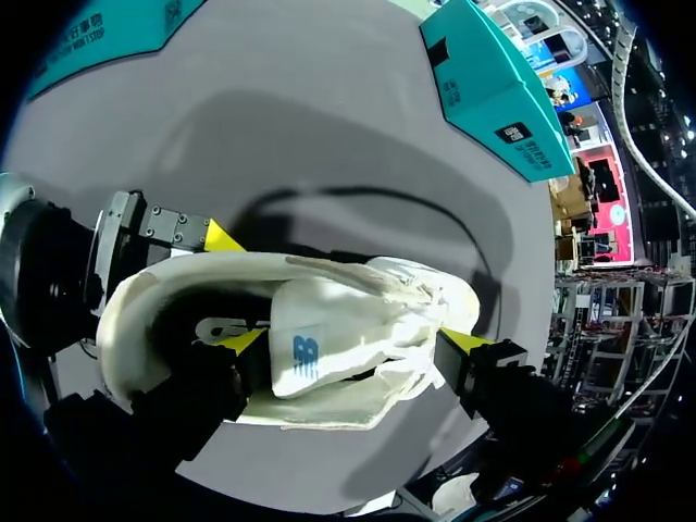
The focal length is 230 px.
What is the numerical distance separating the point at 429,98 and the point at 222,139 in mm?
288

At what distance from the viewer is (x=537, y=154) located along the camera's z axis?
0.312 meters

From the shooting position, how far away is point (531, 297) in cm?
42.1

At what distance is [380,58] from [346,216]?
9.77 inches

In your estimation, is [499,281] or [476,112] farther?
[499,281]

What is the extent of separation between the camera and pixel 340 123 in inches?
8.21

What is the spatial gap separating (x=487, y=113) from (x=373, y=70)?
0.561 feet

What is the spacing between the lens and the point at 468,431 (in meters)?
0.305

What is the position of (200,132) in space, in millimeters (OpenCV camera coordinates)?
(-130, -101, 146)

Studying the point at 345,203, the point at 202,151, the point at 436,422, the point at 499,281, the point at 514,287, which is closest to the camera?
the point at 202,151

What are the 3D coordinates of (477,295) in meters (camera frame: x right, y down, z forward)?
(0.183, 0.066, 0.299)

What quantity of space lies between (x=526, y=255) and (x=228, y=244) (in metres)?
0.538

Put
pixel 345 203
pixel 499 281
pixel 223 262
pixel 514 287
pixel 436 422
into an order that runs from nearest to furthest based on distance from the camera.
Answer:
pixel 223 262
pixel 345 203
pixel 436 422
pixel 499 281
pixel 514 287

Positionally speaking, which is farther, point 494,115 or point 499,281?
point 499,281

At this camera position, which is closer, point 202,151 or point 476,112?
point 202,151

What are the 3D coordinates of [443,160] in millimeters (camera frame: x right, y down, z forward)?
(120, -121, 276)

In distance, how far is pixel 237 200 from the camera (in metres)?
0.163

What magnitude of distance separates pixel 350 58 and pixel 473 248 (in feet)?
1.010

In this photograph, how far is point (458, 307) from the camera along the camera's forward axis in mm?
178

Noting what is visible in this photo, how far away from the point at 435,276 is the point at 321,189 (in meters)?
0.120

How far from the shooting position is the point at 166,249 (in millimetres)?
135

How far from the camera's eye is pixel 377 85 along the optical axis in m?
0.234

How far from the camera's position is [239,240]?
16.4 cm
